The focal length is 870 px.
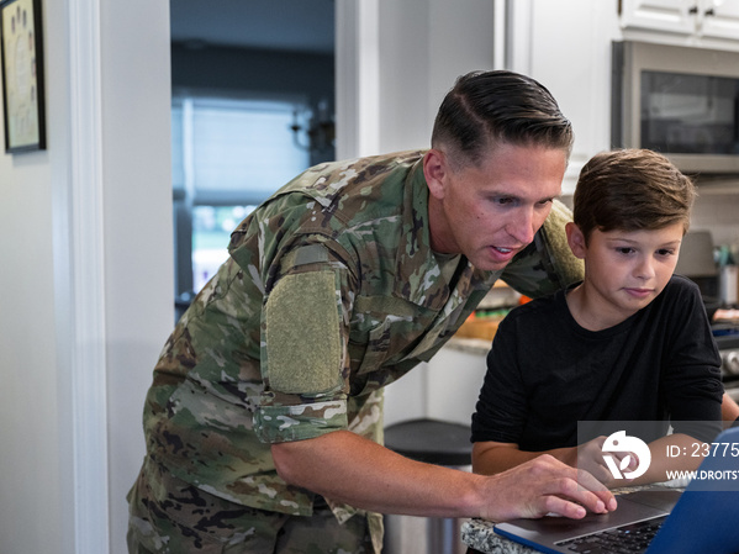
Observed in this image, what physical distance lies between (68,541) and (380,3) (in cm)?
190

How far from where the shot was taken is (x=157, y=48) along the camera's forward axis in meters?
2.24

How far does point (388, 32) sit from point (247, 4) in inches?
122

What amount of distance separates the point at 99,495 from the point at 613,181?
1506 mm

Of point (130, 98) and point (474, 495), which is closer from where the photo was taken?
point (474, 495)

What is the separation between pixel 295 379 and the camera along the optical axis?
1128 millimetres

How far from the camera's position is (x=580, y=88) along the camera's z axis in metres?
2.74

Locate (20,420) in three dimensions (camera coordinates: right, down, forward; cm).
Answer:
(-100, 41, 251)

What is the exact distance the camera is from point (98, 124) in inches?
83.8

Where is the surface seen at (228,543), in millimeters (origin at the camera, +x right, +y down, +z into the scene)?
(-252, 477, 1560)

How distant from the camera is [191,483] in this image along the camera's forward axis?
60.7 inches

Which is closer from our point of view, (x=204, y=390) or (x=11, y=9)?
(x=204, y=390)

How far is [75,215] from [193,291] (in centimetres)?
482

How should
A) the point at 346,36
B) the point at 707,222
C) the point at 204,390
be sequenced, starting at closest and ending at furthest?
the point at 204,390 → the point at 346,36 → the point at 707,222

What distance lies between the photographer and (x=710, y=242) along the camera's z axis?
11.8 feet

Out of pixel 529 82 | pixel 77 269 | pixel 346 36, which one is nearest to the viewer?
pixel 529 82

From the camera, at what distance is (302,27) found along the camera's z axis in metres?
6.48

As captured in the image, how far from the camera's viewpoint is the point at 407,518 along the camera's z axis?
254cm

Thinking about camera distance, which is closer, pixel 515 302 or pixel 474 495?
pixel 474 495

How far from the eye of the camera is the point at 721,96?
9.75 feet

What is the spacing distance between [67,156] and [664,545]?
173 centimetres

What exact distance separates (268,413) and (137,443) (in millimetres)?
1228

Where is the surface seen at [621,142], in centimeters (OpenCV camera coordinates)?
(82, -44, 280)
